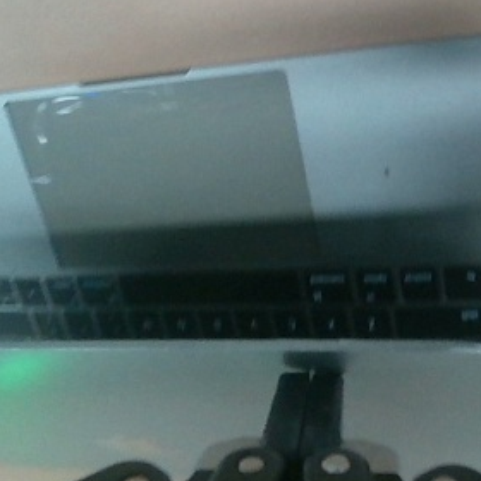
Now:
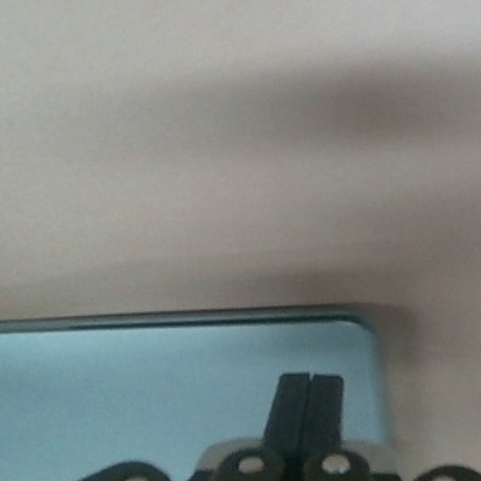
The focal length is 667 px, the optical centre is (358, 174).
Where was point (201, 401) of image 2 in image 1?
[318, 143]
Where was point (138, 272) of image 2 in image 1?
[250, 12]
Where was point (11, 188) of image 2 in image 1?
out of view
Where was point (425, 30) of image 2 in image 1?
out of view
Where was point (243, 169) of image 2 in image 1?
out of view
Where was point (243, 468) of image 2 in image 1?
on the gripper
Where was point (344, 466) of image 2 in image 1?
on the gripper
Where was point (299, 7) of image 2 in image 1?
out of view
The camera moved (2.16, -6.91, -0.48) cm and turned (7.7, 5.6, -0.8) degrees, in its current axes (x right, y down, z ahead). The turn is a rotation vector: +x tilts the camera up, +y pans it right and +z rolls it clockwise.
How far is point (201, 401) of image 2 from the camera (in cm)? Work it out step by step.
In image 1: (318, 143)
Lens distortion: small
Corrected for the turn = (318, 143) rotated by (-7.7, -5.6, 0.8) degrees = (251, 232)
Shift in y = 232 − 401 = -169 px
Pixels from centre = 232 − 174 = 58 px
Depth = (focal length × move down − pixels from centre × move ahead) ÷ shift = (667 × (-6.91) − 58 × (-0.48)) ÷ (-169) = (-4608.97 − (-27.84)) ÷ (-169) = -4581.13 ÷ (-169) = 27.1 cm
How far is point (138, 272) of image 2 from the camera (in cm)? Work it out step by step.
In image 1: (250, 12)
Lens distortion: small
Corrected for the turn = (250, 12) rotated by (-7.7, -5.6, 0.8) degrees = (187, 100)
Shift in y = 100 − 272 = -172 px
Pixels from centre = 100 − 174 = -74 px
Depth = (focal length × move down − pixels from centre × move ahead) ÷ shift = (667 × (-6.91) − (-74) × (-0.48)) ÷ (-172) = (-4608.97 − 35.52) ÷ (-172) = -4644.49 ÷ (-172) = 27.0 cm
